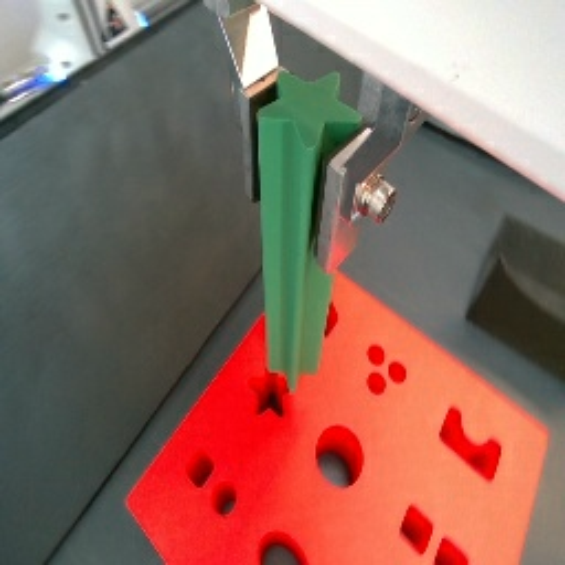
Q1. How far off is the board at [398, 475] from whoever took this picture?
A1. 25.2 cm

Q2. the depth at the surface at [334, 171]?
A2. 11.3 cm

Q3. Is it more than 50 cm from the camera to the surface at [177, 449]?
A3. No

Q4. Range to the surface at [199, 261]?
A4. 35.2 cm

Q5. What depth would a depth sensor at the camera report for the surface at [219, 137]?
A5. 36.9 cm

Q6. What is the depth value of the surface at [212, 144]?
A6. 36.4 cm

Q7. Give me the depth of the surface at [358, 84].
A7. 50.1 cm

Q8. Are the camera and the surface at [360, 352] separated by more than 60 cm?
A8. No

